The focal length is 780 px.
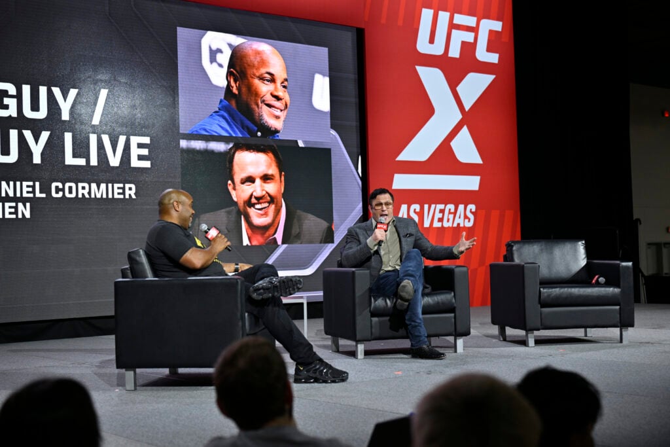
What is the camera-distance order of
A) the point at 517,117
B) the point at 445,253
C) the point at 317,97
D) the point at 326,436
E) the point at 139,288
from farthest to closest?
the point at 517,117 > the point at 317,97 > the point at 445,253 > the point at 139,288 > the point at 326,436

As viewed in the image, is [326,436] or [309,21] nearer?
[326,436]

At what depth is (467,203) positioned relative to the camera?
30.2ft

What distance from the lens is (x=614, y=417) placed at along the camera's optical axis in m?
3.18

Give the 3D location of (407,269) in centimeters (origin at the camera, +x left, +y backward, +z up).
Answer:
(-48, -516, -30)

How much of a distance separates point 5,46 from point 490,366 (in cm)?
464

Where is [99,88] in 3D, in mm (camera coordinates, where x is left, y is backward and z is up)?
(2065, -6871, 1186)

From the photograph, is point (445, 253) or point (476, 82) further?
point (476, 82)

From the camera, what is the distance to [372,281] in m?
5.44

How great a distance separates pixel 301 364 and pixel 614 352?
2223mm

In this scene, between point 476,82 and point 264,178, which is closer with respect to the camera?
point 264,178

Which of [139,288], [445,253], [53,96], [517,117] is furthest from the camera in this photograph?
[517,117]

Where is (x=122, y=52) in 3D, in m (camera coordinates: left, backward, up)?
(1.90, -7.01, 1.53)

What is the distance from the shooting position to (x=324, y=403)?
12.0ft

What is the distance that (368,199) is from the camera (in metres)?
8.54

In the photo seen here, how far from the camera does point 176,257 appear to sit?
14.1 ft

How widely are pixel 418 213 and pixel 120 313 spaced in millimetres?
5085

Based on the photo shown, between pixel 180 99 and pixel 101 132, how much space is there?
83 cm

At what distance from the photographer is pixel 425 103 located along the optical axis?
890 centimetres

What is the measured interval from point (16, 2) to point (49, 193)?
5.22 ft

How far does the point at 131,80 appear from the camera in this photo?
23.1ft

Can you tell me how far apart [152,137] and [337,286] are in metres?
2.69

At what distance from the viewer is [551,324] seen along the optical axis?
5.58 meters
